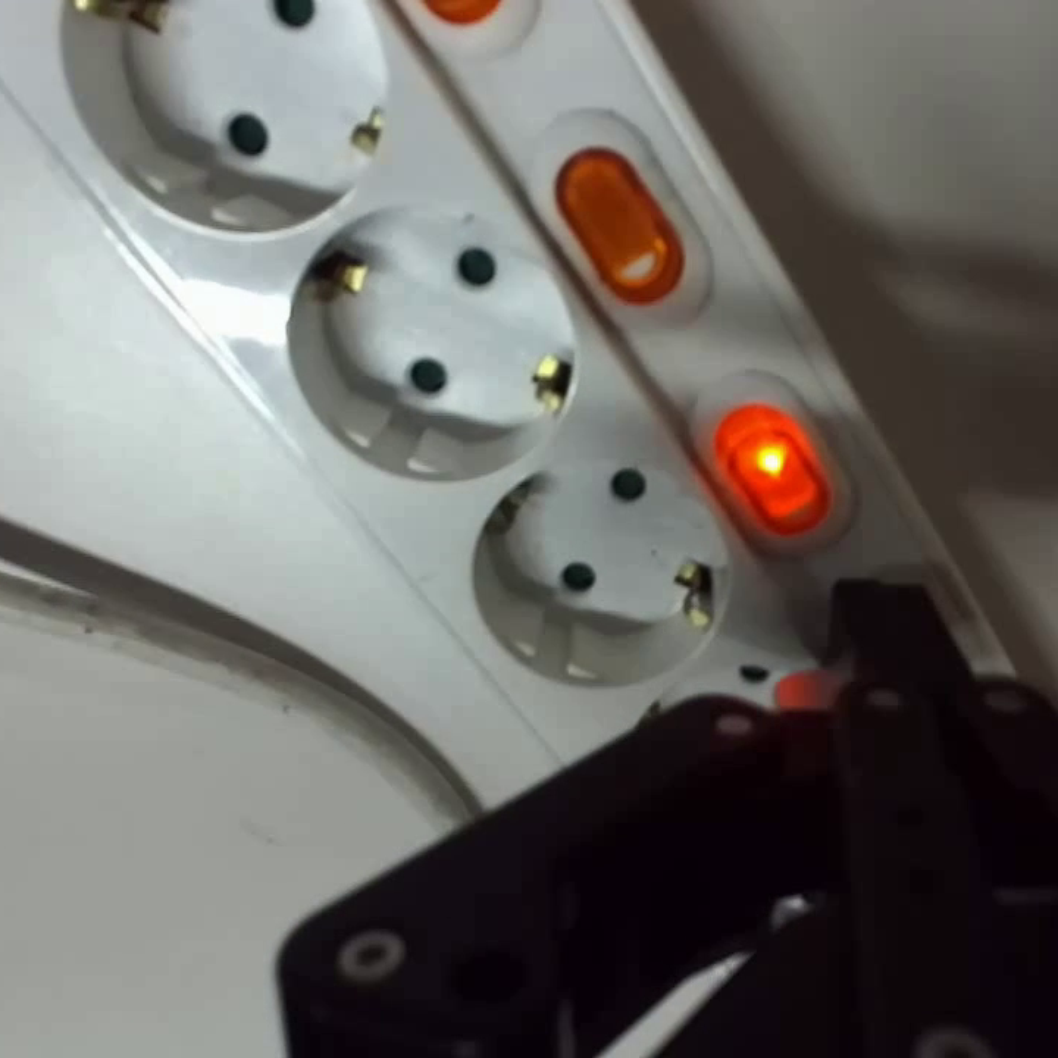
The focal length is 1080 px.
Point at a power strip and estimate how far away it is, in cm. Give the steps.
Position in the image: (382, 174)
Opposite edges: (283, 433), (690, 117)
Size in pixels = √((690 − 283)² + (433 − 117)²) = 515 px
True size ≈ 7.3 cm
Depth = focal length × true size ÷ size in pixels = 1080 × 7.3 ÷ 515 = 15.3 cm
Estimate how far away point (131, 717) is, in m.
0.22
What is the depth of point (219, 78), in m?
0.15
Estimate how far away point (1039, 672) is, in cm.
22.4
